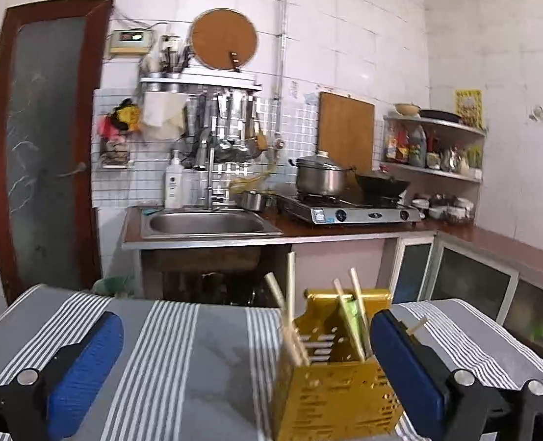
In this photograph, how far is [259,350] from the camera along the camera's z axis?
0.44 meters

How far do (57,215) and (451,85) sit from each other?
272.4 cm

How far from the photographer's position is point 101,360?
3.24 inches

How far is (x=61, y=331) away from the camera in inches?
14.99

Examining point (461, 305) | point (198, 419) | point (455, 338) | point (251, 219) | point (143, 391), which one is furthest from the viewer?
point (251, 219)

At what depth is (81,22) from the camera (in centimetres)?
106.5

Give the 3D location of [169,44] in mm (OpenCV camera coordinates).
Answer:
(-481, -875, 1251)

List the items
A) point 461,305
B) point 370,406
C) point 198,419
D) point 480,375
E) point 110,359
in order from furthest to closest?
1. point 461,305
2. point 480,375
3. point 198,419
4. point 370,406
5. point 110,359

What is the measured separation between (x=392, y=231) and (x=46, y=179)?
5.639ft

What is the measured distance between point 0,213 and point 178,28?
1.35 metres

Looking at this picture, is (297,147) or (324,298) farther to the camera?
(297,147)

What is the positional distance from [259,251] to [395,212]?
725mm

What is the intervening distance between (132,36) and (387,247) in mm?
1626

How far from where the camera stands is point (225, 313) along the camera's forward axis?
53.7 cm

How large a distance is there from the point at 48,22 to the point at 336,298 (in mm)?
1774

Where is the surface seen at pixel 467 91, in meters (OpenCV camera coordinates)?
(1.442, -0.933, 1.722)

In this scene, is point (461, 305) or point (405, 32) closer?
point (461, 305)

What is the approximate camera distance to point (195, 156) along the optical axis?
1379 millimetres

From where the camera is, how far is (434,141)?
5.941 feet

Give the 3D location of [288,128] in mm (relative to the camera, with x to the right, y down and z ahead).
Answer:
(101, -512, 1635)

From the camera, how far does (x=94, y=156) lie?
4.182ft

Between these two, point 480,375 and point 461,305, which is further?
point 461,305

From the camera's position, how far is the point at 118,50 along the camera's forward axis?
1157 millimetres
